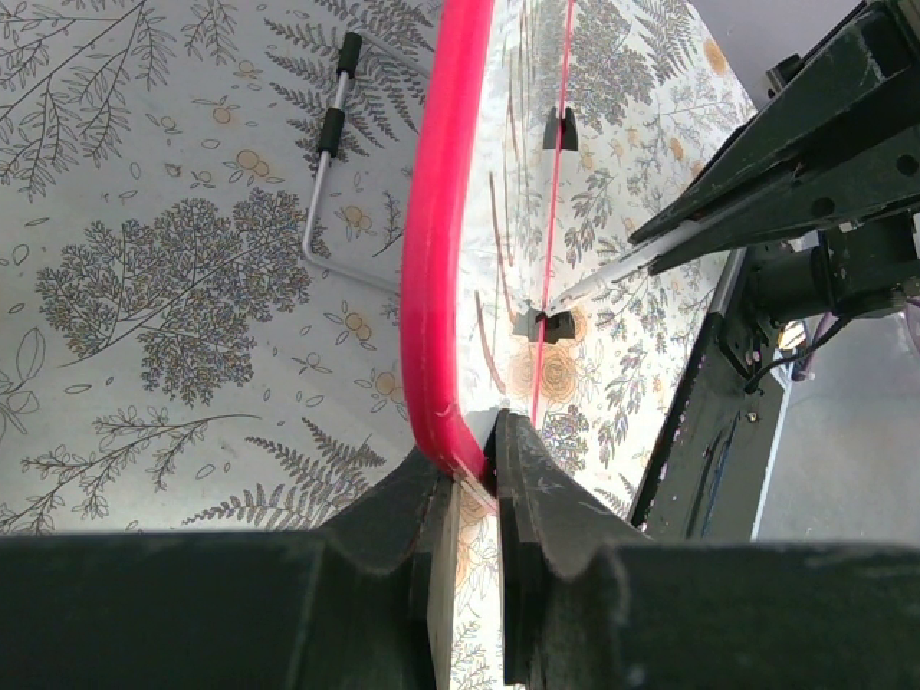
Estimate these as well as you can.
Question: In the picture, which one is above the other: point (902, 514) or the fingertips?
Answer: In the picture, the fingertips are above point (902, 514).

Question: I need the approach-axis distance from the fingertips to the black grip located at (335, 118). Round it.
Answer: The black grip located at (335, 118): 23 cm.

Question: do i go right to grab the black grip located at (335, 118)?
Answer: no

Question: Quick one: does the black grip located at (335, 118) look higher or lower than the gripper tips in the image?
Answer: In the image, the black grip located at (335, 118) appears higher than the gripper tips.

